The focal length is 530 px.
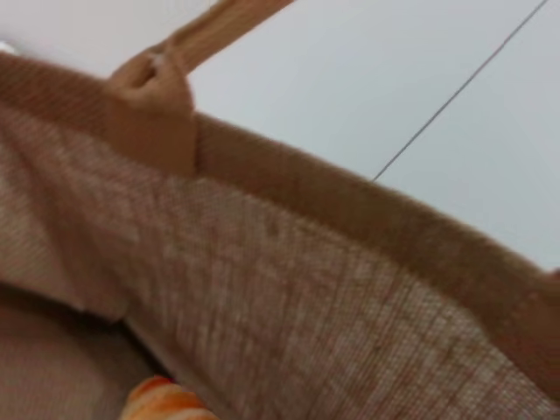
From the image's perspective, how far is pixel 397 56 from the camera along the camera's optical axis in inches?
21.20

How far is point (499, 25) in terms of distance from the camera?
1.678ft

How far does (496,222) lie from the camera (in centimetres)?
45.9

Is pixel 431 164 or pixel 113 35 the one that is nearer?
pixel 431 164

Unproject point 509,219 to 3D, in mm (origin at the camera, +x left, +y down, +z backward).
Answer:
(-191, 7, -456)

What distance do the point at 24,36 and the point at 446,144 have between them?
0.553 m

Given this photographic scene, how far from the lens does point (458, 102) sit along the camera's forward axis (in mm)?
510

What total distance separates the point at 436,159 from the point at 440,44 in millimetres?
120

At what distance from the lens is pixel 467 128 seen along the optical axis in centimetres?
49.3

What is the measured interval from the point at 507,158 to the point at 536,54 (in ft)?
0.343

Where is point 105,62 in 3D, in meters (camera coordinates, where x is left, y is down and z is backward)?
(0.228, -0.188, -0.675)

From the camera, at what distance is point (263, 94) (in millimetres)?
597

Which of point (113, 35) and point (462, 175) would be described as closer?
point (462, 175)

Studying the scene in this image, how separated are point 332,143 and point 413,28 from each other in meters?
0.140

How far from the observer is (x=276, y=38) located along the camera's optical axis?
60.4 centimetres

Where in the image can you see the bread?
[162, 402]

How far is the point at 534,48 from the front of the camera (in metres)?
0.491

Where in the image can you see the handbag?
(332,290)
